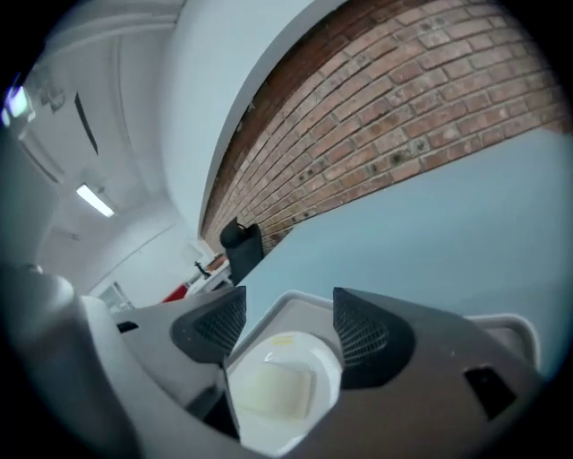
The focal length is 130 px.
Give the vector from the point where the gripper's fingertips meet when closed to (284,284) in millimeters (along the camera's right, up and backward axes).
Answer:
(-2, -101, -235)

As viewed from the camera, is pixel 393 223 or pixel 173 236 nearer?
pixel 393 223

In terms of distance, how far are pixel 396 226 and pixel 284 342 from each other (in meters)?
0.30

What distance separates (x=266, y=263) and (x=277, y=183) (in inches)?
18.18

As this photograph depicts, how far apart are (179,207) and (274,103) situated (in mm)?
3218

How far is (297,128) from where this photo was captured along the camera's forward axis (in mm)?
531

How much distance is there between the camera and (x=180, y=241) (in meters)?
3.02

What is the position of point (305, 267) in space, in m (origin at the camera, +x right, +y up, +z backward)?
(0.048, -0.110, -0.351)

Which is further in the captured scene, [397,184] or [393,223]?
[397,184]

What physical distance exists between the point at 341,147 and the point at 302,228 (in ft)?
1.37

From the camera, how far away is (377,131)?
36.8 centimetres

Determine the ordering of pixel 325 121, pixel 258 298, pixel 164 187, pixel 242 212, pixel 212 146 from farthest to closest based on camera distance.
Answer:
pixel 164 187 > pixel 242 212 > pixel 212 146 > pixel 325 121 > pixel 258 298

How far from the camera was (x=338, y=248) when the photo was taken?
329 mm

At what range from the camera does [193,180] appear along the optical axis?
1211 mm

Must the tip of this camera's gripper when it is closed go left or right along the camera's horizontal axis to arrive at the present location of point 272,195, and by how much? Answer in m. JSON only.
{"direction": "left", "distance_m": 0.090}

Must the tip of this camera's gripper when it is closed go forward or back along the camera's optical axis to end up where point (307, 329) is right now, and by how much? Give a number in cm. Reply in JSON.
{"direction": "forward", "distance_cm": 5.2}

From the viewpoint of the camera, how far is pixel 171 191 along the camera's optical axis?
7.976ft

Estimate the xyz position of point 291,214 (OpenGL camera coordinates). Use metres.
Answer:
(0.024, 0.073, -0.849)

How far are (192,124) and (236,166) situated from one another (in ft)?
1.57

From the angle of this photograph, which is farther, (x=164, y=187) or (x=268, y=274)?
(x=164, y=187)

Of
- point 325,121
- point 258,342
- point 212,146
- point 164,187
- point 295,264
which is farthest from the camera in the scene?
point 164,187

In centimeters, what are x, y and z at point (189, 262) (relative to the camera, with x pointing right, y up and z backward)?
(-98.8, -36.2, -116.6)

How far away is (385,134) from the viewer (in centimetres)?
35.7

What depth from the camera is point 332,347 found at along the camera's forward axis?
0.385 feet

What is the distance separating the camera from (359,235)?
318 millimetres

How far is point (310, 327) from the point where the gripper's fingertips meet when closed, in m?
0.11

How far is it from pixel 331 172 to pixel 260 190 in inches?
20.43
